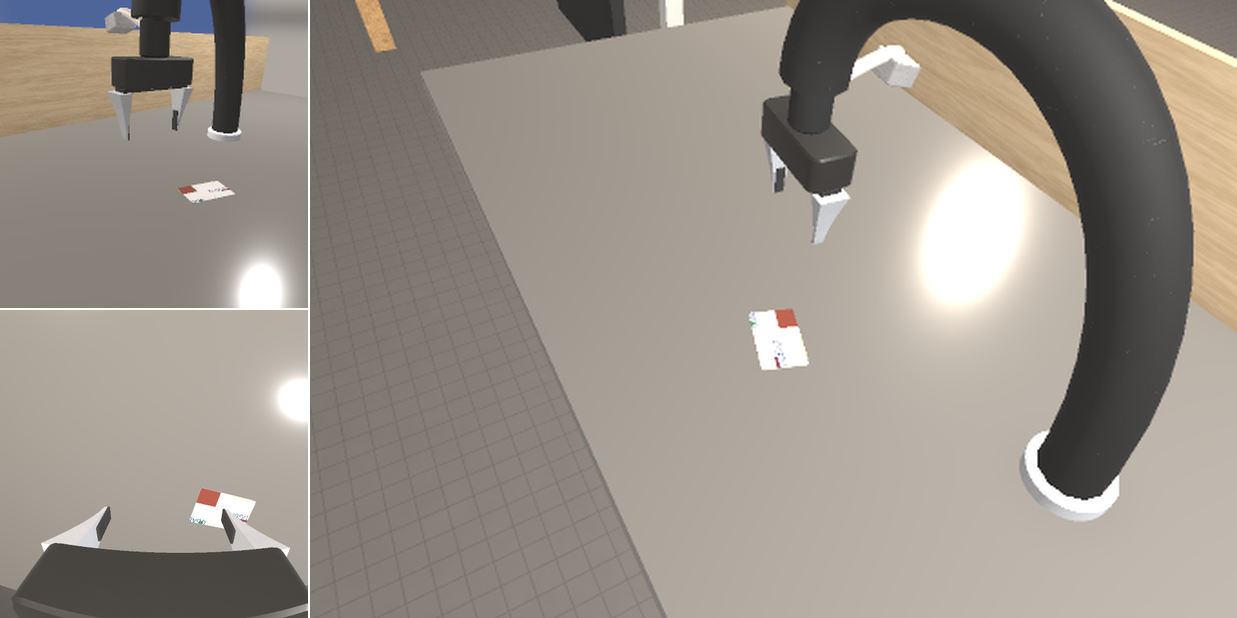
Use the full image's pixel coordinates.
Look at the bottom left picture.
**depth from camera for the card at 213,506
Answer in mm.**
~275 millimeters.

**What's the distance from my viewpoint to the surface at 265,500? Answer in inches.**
~10.6 inches.

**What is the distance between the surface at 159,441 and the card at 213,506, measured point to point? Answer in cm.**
~11.8 centimeters.

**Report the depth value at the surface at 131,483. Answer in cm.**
~27.4 centimeters.

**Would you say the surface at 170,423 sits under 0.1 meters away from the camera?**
No.

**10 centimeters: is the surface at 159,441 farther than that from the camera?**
Yes.

